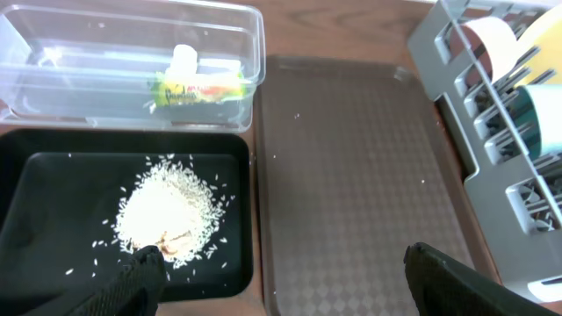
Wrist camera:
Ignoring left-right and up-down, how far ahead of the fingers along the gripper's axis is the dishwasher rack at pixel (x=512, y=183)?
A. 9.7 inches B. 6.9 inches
A.
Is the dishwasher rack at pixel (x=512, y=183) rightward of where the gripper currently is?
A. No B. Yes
B.
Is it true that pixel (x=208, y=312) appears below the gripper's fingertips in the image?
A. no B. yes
B.
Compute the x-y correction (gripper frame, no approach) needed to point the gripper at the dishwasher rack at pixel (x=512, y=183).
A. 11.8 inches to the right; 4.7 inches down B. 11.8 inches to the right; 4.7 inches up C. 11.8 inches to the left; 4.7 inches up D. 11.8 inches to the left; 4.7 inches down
A.
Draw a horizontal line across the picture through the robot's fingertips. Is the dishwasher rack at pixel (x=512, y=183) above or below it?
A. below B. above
B.
